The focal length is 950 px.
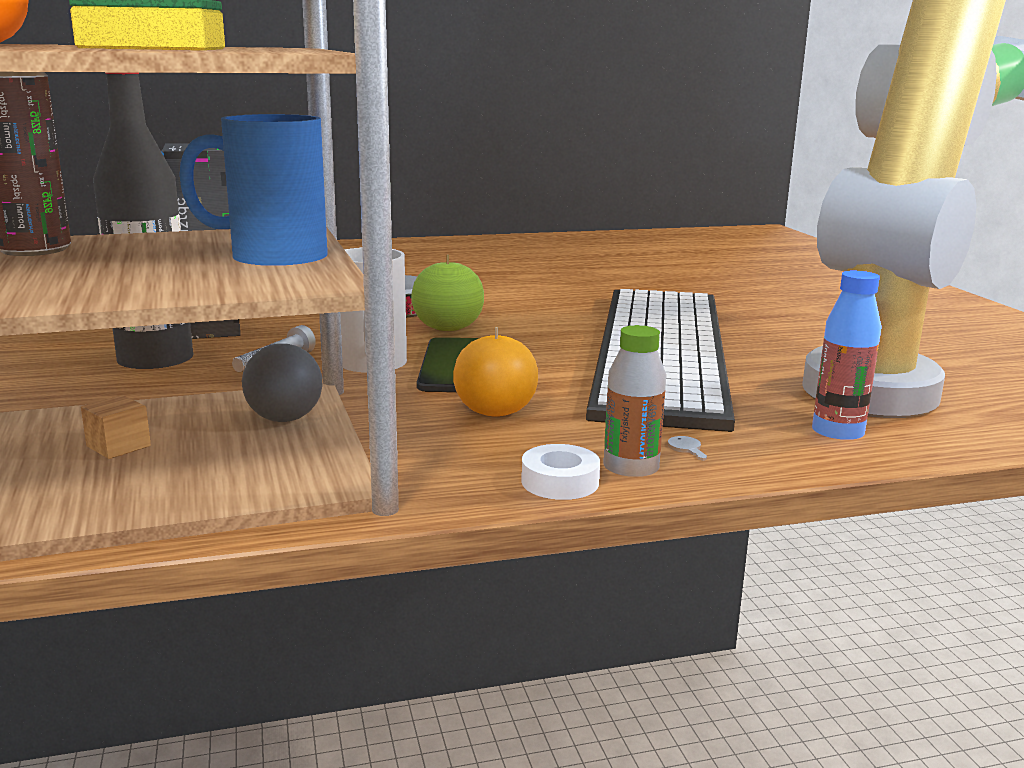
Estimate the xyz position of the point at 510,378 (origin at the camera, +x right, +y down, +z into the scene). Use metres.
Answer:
(-0.001, -0.005, 0.827)

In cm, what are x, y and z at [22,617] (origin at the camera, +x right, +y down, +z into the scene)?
(-31.0, 14.8, 60.5)

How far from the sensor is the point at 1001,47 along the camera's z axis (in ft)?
3.346

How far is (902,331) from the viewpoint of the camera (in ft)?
2.864

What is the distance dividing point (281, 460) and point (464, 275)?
0.401m

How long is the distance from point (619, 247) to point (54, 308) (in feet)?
3.597

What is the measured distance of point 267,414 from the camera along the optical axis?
791 millimetres

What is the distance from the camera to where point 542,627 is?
6.442 feet

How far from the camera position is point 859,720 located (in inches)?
74.93

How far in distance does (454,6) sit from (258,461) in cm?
102.0

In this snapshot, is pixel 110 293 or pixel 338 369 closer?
pixel 110 293

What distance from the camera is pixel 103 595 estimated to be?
0.614 meters

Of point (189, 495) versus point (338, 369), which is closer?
point (189, 495)

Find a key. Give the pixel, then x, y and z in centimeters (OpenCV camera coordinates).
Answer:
(687, 446), at (14.7, 5.2, 80.0)

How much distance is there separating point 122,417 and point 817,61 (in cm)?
329.7

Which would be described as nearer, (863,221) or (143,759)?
(863,221)

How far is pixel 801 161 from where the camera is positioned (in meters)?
3.601

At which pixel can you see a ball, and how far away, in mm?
[282,382], 778 mm

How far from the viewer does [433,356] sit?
99.6cm
